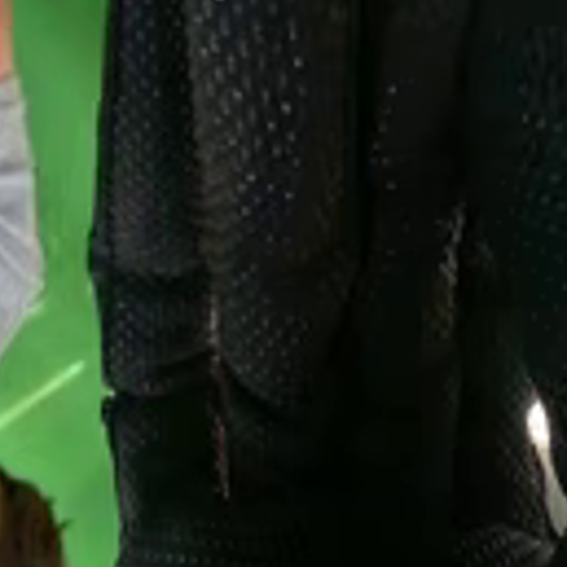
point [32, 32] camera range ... 93 cm
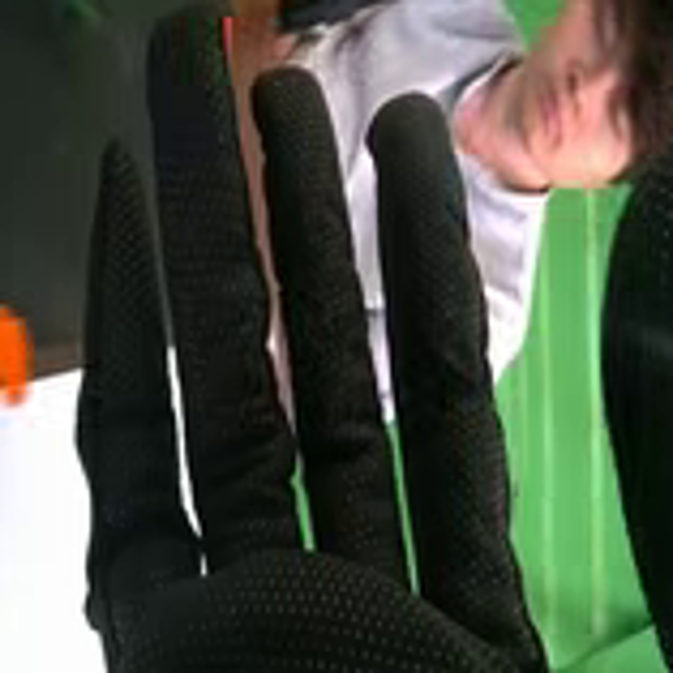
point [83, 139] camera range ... 20 cm
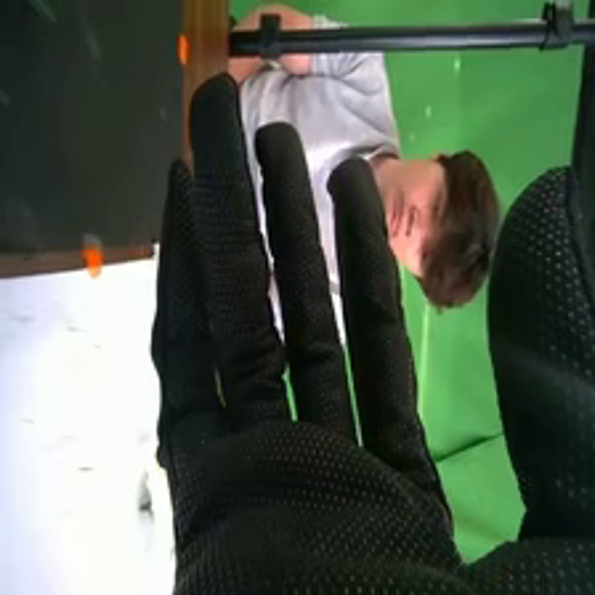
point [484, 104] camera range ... 121 cm
